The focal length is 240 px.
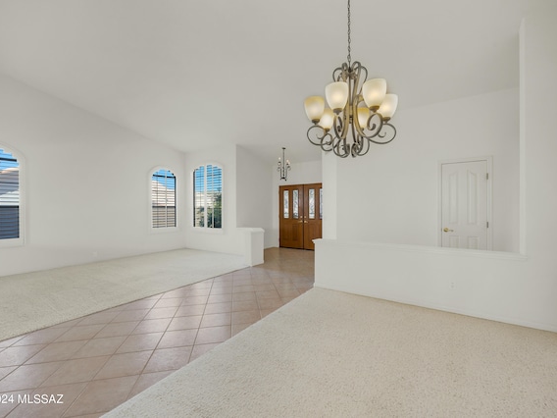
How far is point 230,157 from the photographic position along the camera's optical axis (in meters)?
6.63

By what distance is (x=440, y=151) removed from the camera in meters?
3.83

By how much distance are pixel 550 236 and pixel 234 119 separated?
532 cm

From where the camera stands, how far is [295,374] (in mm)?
1858

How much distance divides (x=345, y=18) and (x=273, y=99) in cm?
200

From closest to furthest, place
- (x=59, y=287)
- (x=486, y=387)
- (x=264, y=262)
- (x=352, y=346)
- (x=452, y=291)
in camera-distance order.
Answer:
(x=486, y=387) → (x=352, y=346) → (x=452, y=291) → (x=59, y=287) → (x=264, y=262)

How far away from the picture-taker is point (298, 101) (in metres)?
4.37

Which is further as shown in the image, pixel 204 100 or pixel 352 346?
pixel 204 100

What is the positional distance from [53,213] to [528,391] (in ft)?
24.7

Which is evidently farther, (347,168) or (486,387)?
(347,168)

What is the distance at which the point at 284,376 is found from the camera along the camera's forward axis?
1842 mm

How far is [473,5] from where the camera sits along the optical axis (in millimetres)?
2325

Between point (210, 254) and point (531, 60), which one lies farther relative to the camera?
point (210, 254)

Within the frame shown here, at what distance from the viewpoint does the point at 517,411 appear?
56.4 inches

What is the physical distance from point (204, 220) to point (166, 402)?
19.2ft

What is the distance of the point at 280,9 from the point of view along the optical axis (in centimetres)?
266

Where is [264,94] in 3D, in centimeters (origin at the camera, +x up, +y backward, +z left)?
(205, -432, 24)

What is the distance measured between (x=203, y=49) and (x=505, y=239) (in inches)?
204

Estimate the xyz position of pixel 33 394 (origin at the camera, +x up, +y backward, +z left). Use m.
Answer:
(-1.32, -1.81, 1.73)

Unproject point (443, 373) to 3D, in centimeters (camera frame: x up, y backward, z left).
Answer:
(-128, -179, -129)

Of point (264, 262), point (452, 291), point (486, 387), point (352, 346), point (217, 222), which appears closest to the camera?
point (486, 387)

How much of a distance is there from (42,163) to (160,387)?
563 centimetres

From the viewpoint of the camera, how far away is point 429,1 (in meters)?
2.33
